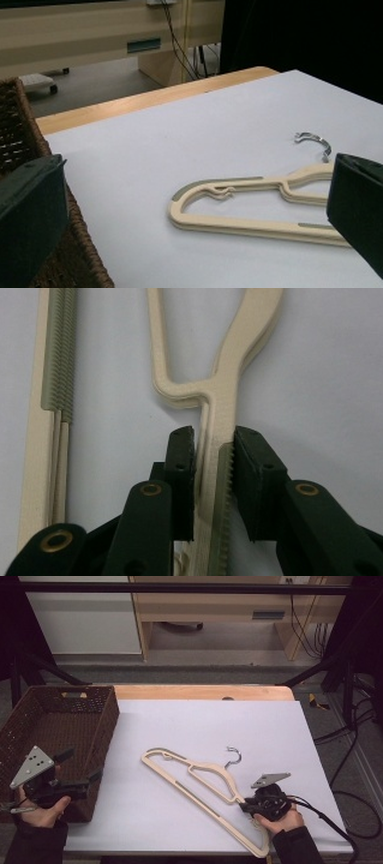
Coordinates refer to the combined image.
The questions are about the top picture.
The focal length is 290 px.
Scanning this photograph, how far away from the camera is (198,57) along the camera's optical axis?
2063mm

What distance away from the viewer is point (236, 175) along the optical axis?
0.392 meters

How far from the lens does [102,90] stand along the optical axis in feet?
6.302

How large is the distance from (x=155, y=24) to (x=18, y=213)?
66.14 inches

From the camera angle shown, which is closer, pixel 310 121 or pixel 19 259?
pixel 19 259

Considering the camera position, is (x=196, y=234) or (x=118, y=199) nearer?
(x=196, y=234)

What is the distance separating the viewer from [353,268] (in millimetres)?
290

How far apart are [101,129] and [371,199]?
1.397ft

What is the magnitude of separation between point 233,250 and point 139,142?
21.5 cm

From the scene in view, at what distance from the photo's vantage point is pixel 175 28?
65.92 inches

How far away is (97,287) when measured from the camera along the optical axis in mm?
128

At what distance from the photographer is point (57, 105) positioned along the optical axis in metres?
1.709

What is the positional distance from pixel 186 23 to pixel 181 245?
1.615 metres

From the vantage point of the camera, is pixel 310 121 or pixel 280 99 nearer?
pixel 310 121

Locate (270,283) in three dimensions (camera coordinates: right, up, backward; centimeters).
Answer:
(7.2, -12.8, -26.8)

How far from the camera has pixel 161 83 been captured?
2.066 m

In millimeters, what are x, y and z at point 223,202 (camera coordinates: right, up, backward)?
(37, -70, -348)
